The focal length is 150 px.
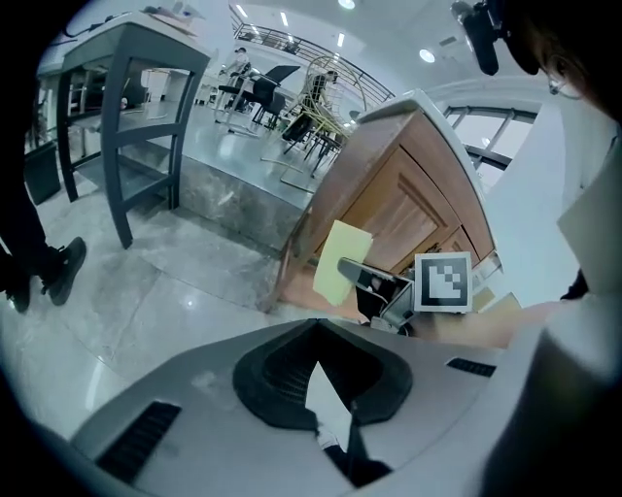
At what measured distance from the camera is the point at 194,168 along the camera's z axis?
0.535 m

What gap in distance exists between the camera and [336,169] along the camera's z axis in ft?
1.460

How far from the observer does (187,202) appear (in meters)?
0.636

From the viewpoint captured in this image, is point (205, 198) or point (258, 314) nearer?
point (258, 314)

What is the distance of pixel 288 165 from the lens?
1102 mm

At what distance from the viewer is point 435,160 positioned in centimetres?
20.1

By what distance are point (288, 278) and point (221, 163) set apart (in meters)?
0.678

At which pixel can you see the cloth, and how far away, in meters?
[336,281], 0.258 meters

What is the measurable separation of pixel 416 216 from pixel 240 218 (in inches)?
29.49

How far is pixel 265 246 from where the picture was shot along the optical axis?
80.4 cm

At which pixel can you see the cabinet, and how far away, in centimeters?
(409, 194), 25.5 centimeters

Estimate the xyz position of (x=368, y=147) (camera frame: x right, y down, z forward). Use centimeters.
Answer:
(12.0, -22.5, 27.6)

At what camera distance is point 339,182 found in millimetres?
362

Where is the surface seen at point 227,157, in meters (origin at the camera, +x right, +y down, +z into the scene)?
(-0.496, -0.520, 0.688)

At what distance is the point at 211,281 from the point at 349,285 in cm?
55.8

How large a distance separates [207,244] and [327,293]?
0.648m

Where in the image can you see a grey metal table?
(127, 106)

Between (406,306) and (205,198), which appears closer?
(406,306)

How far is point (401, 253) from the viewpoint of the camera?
1.161ft

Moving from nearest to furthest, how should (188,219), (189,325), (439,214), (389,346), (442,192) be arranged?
(389,346) < (442,192) < (439,214) < (189,325) < (188,219)
